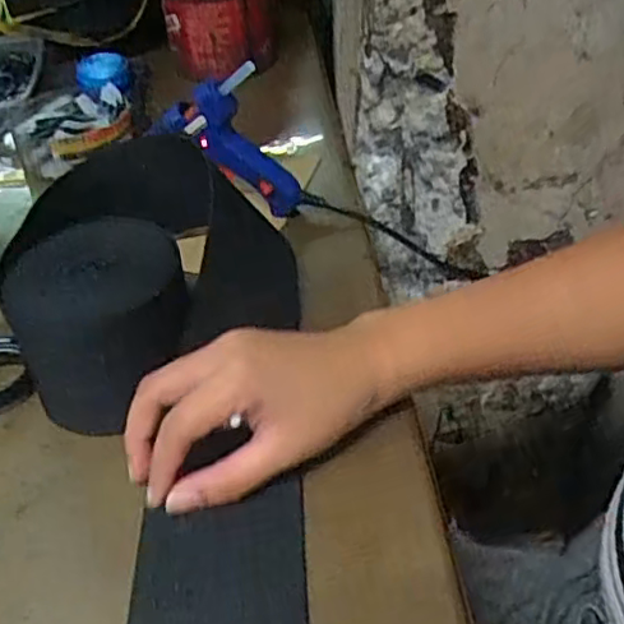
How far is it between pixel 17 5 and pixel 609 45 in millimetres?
562

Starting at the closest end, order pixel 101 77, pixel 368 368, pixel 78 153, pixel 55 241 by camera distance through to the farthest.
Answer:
pixel 368 368 < pixel 55 241 < pixel 78 153 < pixel 101 77

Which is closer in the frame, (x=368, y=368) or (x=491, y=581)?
(x=368, y=368)

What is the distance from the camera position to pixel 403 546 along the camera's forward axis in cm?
34.9

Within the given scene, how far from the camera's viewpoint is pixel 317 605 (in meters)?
0.328

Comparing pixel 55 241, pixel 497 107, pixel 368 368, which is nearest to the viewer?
pixel 368 368

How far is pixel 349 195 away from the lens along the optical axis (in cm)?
58.3

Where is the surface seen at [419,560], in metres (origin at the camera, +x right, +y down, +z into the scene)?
(0.048, 0.111, 0.343)

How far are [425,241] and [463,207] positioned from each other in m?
0.057

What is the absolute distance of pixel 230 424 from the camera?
13.89 inches

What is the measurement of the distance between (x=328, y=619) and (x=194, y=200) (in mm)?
252

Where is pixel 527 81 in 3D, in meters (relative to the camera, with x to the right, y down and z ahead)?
(0.131, -0.141, 0.456)

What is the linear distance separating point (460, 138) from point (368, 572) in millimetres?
278

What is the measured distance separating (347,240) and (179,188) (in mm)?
126

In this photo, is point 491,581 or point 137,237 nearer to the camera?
point 137,237

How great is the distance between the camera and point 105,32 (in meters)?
0.776

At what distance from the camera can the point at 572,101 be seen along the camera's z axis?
46.8 cm

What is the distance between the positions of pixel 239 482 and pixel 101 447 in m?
0.084

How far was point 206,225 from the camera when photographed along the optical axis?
1.543 feet

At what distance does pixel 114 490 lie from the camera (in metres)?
0.374

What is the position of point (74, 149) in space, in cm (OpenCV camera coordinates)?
(-18.9, -12.9, 58.2)

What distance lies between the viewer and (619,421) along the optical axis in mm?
704

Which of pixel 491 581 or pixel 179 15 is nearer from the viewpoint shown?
pixel 491 581
